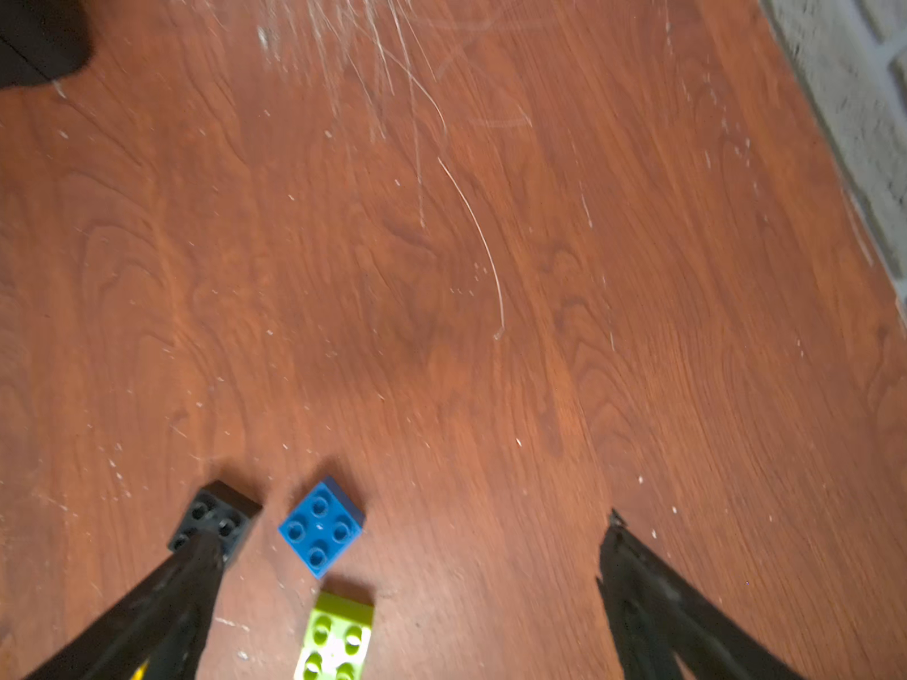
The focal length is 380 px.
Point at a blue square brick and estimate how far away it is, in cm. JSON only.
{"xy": [323, 526], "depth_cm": 19.8}
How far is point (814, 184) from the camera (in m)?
0.258
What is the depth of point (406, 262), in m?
0.235
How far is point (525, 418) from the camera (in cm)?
22.2
